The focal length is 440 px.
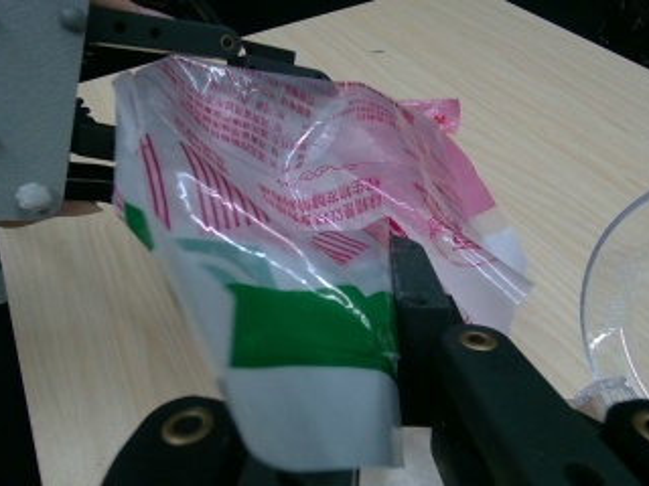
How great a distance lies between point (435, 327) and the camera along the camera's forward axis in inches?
3.01

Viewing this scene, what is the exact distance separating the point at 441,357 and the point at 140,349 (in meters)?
0.231

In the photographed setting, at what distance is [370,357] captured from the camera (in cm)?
7.0

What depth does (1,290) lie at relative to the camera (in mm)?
1058

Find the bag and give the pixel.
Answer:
(297, 233)

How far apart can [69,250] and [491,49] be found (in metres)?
0.447

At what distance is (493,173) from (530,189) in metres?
0.030

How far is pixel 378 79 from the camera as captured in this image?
43.5cm

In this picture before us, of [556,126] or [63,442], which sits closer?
[63,442]

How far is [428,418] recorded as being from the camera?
0.075 meters

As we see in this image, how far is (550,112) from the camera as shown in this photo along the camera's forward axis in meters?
0.396

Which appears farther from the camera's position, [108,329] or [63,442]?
[108,329]

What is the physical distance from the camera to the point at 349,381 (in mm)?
67

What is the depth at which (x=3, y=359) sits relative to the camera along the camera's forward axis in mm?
360

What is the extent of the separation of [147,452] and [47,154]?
0.204ft

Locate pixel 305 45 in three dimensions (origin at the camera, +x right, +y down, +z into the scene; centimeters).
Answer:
(-2.1, -21.7, 48.3)

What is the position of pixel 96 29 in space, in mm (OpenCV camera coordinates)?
(-68, -63, 132)

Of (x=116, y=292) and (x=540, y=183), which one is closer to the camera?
(x=116, y=292)
